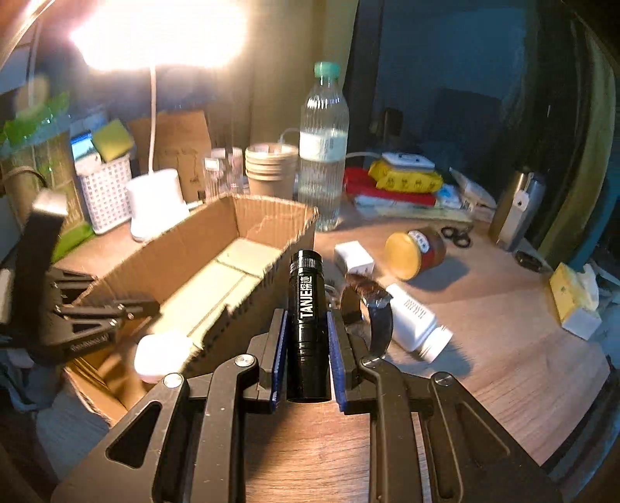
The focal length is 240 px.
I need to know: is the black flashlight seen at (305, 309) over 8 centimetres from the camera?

Yes.

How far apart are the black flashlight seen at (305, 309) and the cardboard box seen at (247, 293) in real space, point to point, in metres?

Approximately 0.051 metres.

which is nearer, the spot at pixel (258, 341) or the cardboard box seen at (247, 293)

The spot at pixel (258, 341).

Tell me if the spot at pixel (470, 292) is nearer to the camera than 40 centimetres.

Yes.

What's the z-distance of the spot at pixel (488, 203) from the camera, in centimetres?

Approximately 39.3 centimetres.

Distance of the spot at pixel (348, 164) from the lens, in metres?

Approximately 0.495 metres.

